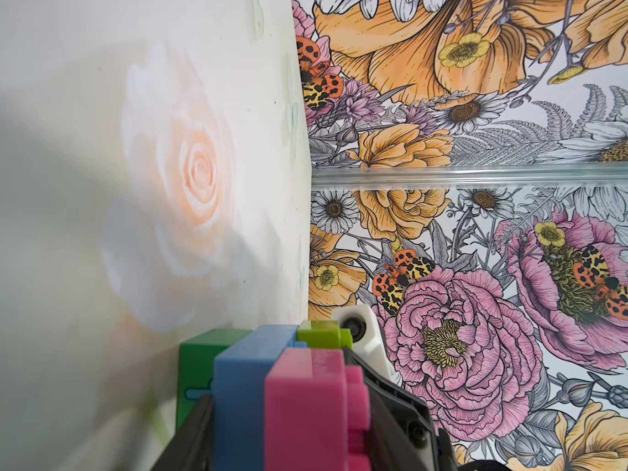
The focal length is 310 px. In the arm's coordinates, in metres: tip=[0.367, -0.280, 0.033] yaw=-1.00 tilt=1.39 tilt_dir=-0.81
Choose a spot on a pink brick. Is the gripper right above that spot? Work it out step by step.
Pink brick: pixel (307, 430)
Going straight down, the gripper lands at: (190, 397)
Offset right in the image ≈ -0.024 m (as if seen from straight overhead; perspective puts the point's pixel right of the landing spot)
Offset up in the image ≈ 0.020 m (as if seen from straight overhead; perspective puts the point's pixel below the landing spot)
Image right, in the arm's axes = (cos(yaw), sin(yaw)) = (cos(-1.00), sin(-1.00)) = (0.540, -0.841)
Image up, in the arm's axes = (-sin(yaw), cos(yaw)) = (0.841, 0.540)
Move = offset right · image right + offset up · image up = -0.024 · (0.540, -0.841) + 0.020 · (0.841, 0.540) = (0.004, 0.031) m
Target = tip + move = (0.367, -0.280) + (0.004, 0.031) = (0.371, -0.249) m
Length of the move = √(0.004² + 0.031²) = 0.031 m
Lined up (within 0.02 m)? 0.031 ≥ 0.02, so no
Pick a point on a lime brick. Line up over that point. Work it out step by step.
Lime brick: pixel (319, 332)
Going straight down, the gripper lands at: (190, 397)
Offset right in the image ≈ 0.052 m
Offset up in the image ≈ -0.005 m (as if seen from straight overhead; perspective puts the point's pixel above the landing spot)
Image right, in the arm's axes = (cos(yaw), sin(yaw)) = (cos(-1.00), sin(-1.00)) = (0.540, -0.841)
Image up, in the arm's axes = (-sin(yaw), cos(yaw)) = (0.841, 0.540)
Move = offset right · image right + offset up · image up = 0.052 · (0.540, -0.841) + (-0.005) · (0.841, 0.540) = (0.024, -0.046) m
Target = tip + move = (0.367, -0.280) + (0.024, -0.046) = (0.391, -0.326) m
Length of the move = √(0.024² + (-0.046)²) = 0.052 m
Already lined up (within 0.02 m)? 0.052 ≥ 0.02, so no
